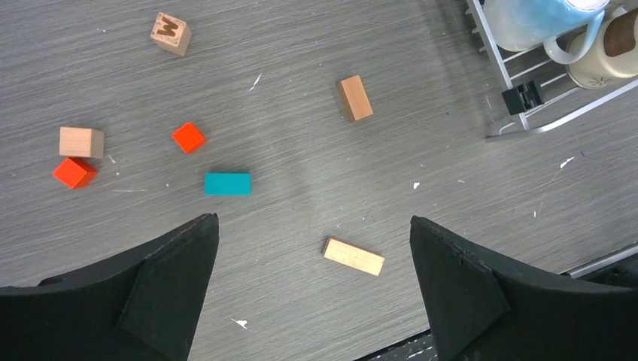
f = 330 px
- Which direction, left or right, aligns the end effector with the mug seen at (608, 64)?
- Right.
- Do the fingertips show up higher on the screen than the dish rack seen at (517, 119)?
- No.
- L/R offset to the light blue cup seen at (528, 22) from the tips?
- 224 millimeters to the right.
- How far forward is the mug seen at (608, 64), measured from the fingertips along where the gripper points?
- About 254 millimeters.
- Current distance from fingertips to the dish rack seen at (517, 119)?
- About 343 millimeters.
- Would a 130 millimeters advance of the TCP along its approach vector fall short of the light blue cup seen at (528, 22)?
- Yes.
